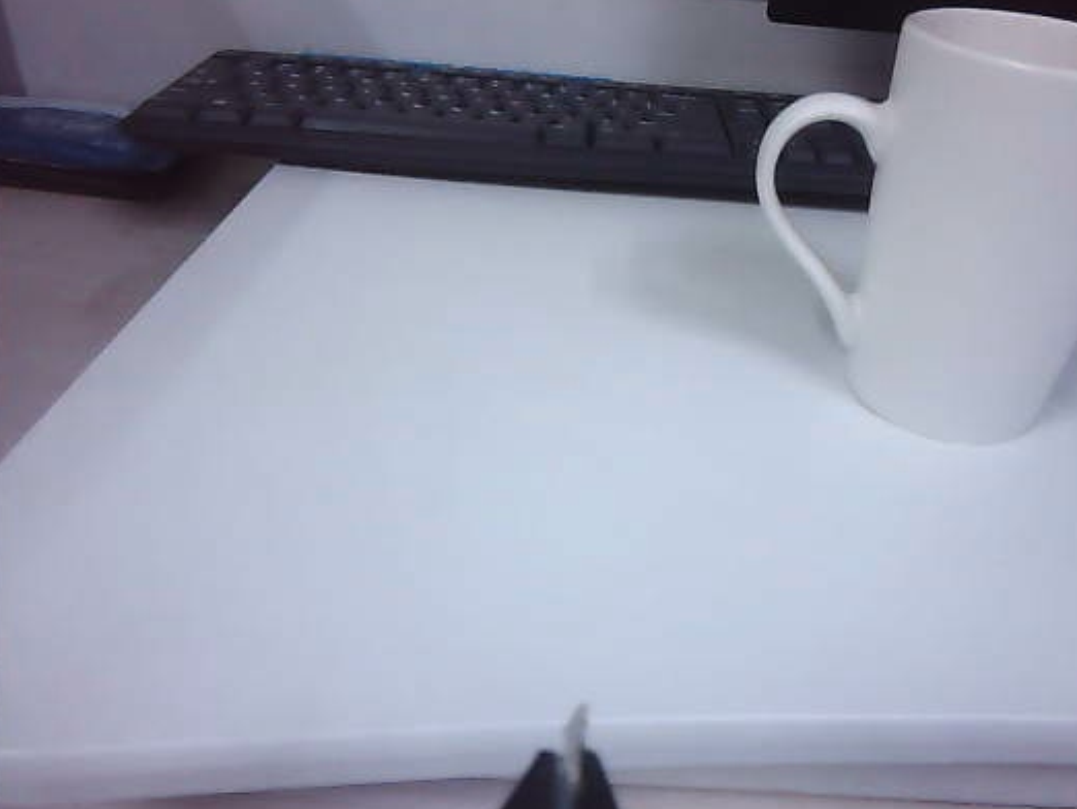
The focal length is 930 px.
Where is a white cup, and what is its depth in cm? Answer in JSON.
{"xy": [1020, 137], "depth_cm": 24.2}
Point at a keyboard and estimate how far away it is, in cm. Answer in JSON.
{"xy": [378, 116], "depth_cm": 46.3}
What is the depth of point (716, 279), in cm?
40.9
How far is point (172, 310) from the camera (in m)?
0.341
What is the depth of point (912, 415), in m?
0.318
